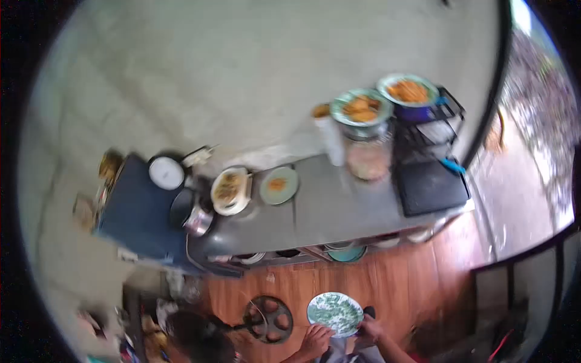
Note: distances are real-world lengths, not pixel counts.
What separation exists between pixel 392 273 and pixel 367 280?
20.6 cm

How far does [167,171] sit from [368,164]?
1059mm

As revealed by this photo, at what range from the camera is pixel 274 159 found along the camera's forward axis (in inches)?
39.55

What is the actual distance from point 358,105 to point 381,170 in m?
0.306

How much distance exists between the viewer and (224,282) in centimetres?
156.8

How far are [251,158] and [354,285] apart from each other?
3.869ft

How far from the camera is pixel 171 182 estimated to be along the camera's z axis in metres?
0.900

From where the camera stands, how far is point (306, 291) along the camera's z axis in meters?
1.340

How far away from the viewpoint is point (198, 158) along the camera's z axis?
0.851 m

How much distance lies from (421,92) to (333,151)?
44.9cm

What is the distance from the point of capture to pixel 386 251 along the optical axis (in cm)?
126.6

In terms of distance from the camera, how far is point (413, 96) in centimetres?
48.8

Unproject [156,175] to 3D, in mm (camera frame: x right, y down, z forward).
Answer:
(-858, -46, 848)

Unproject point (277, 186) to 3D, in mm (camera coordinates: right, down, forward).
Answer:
(-123, 16, 924)

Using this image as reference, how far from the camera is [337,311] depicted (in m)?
0.585

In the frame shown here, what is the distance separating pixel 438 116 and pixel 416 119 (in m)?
0.126

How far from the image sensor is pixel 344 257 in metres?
1.142

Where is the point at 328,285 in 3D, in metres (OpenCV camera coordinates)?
(0.209, 0.823, 1.321)
